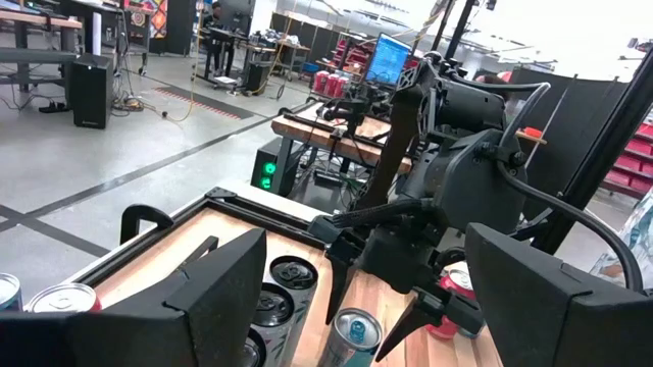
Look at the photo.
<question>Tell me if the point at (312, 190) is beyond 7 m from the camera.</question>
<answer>no</answer>
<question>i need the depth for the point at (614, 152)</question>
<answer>The point at (614, 152) sits about 0.57 m away.</answer>
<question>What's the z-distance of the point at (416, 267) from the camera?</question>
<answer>It's about 0.27 m away.</answer>
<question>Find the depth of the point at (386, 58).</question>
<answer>Depth: 2.87 m.</answer>
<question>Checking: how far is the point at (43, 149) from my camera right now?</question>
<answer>Its depth is about 2.61 m.</answer>
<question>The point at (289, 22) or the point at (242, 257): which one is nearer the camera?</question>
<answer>The point at (242, 257), by the look of it.</answer>
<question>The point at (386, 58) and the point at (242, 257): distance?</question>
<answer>I'd say 3.05 m.</answer>
